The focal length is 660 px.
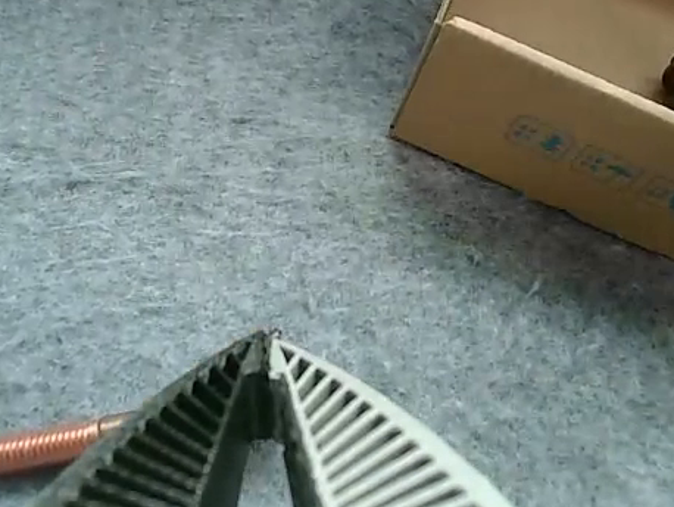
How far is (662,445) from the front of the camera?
20.1 centimetres

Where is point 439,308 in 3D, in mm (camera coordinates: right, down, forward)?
(32, 17, 208)

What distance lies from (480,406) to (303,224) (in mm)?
77

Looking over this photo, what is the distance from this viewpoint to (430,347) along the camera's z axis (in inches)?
7.91

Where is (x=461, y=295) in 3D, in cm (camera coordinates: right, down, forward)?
(3.9, 1.3, 21.2)

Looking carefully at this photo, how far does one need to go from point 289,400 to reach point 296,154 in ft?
0.41

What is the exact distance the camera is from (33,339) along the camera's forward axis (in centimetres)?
17.8

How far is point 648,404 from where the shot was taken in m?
0.21

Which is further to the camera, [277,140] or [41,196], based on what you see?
[277,140]

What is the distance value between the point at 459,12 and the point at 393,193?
3.65 inches

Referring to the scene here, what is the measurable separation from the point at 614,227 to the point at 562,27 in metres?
0.10

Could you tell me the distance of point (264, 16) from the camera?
255 millimetres

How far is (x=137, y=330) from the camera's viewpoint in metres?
0.18

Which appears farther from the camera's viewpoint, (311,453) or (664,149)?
(664,149)

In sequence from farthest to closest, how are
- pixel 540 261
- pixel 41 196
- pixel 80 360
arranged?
pixel 540 261
pixel 41 196
pixel 80 360

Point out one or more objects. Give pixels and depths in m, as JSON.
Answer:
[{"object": "loose bolt", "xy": [36, 450], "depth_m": 0.158}]

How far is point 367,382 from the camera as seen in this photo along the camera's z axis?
7.53 inches

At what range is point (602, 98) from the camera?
0.632ft
